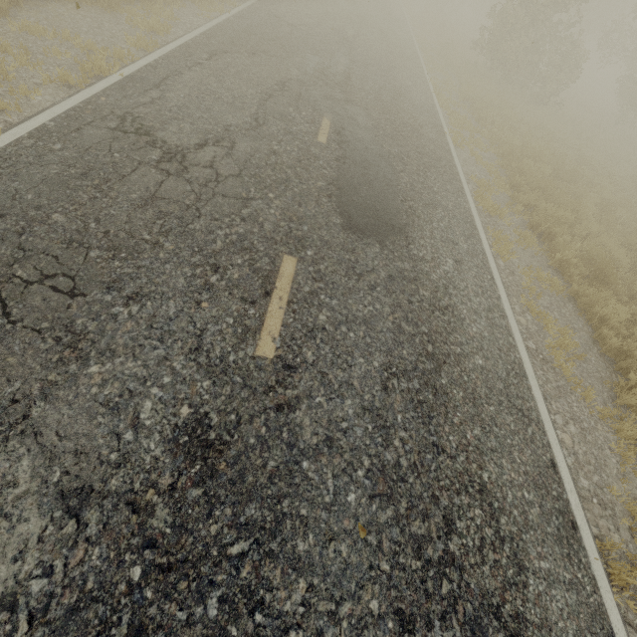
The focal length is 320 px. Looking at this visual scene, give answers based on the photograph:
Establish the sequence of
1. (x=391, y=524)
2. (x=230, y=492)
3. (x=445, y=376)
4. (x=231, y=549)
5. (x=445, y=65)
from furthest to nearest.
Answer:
(x=445, y=65)
(x=445, y=376)
(x=391, y=524)
(x=230, y=492)
(x=231, y=549)

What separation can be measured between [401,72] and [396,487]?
14492mm

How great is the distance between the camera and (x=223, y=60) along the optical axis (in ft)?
23.7

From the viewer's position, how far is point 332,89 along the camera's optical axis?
325 inches

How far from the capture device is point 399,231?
5.30 metres

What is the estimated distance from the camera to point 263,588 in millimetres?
2096

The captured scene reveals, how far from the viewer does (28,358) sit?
2.46 meters

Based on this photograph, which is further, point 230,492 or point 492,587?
point 492,587

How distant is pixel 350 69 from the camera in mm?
9898

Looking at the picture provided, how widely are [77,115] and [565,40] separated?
2359cm

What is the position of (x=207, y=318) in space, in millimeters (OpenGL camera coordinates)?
(-1095, 5, -3143)

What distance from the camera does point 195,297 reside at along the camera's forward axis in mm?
3242

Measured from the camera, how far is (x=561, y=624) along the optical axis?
264 centimetres

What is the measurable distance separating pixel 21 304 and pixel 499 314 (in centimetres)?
582

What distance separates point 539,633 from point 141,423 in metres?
3.55

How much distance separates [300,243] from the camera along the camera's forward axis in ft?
13.9

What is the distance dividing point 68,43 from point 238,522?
27.9 feet

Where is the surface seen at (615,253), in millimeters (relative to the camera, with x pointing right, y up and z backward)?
(7408, 1626, -7941)

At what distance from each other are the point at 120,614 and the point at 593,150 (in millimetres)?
22816

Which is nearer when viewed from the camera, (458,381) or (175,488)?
(175,488)

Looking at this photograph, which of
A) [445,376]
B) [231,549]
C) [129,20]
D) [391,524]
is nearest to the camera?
[231,549]

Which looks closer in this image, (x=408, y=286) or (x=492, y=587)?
(x=492, y=587)

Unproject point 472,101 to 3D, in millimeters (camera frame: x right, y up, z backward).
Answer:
(6495, 9186, -13453)
